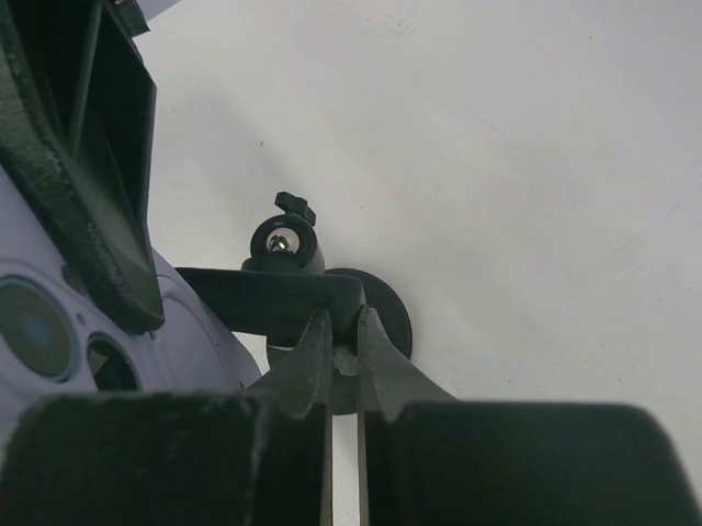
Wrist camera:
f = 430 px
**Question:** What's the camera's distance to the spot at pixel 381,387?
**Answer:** around 8.1 centimetres

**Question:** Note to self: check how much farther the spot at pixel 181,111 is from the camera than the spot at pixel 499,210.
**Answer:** around 12.2 centimetres

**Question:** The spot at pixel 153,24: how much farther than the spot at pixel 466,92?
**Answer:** around 14.5 centimetres

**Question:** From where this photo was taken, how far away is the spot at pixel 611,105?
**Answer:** around 37.9 centimetres

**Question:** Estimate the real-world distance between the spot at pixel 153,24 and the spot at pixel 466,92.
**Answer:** around 42.9 centimetres

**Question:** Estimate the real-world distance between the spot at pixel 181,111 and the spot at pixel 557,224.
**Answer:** around 40.9 centimetres

